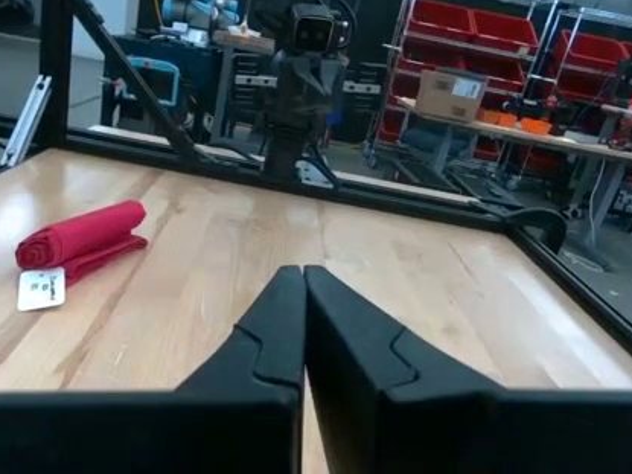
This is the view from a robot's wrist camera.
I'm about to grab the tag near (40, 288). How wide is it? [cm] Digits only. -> 3.4
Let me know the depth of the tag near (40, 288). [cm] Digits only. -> 37.5
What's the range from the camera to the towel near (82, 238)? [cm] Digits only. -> 42.4
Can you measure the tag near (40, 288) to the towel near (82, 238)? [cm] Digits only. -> 6.2
